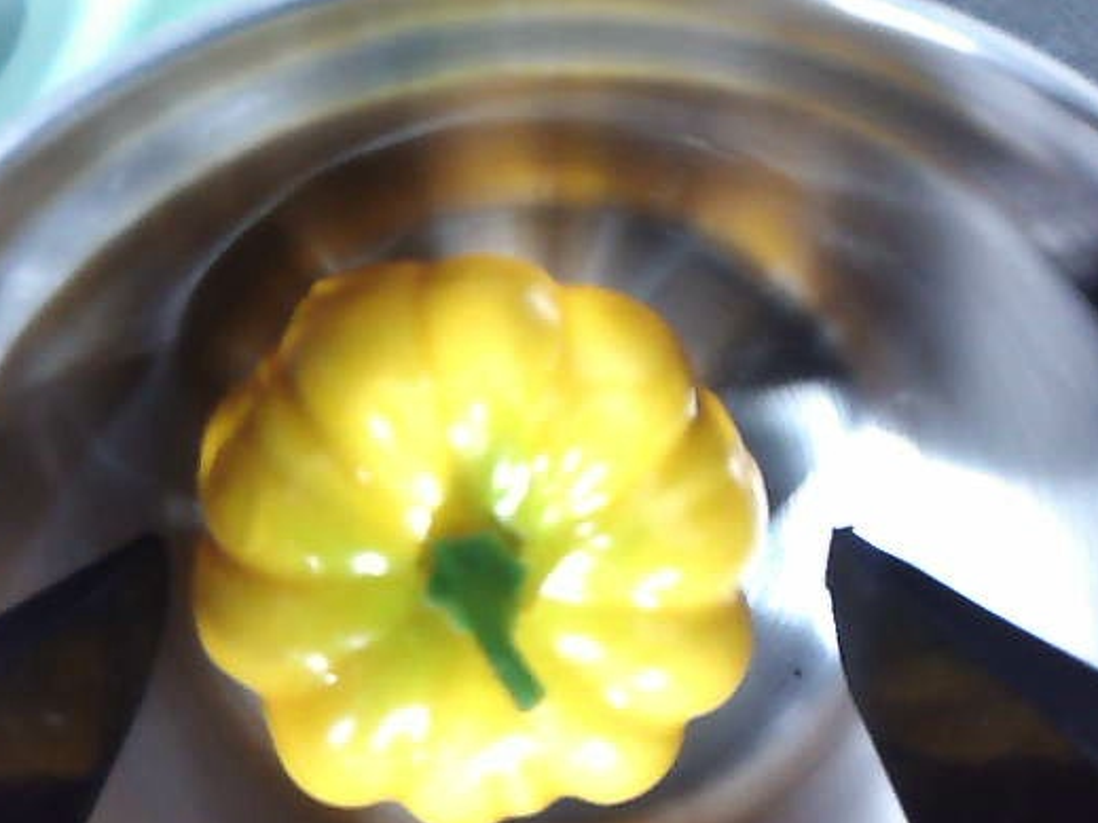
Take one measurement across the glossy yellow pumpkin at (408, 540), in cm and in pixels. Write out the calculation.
Actual span ~ 6.8 cm
Edge pixels: (203, 532), (755, 556)
Span in the image = sqrt((755 - 203)**2 + (556 - 532)**2) = 553 px
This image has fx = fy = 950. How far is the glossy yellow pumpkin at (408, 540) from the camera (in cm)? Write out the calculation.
Depth = focal length * actual span / span in the image = 950 * 6.8 / 553 = 11.7 cm
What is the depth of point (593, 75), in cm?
11.2
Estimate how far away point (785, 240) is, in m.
0.143
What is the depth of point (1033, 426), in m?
0.137
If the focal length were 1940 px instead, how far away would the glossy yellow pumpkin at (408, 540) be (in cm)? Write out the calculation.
Depth = focal length * actual span / span in the image = 1940 * 6.8 / 553 = 23.9 cm
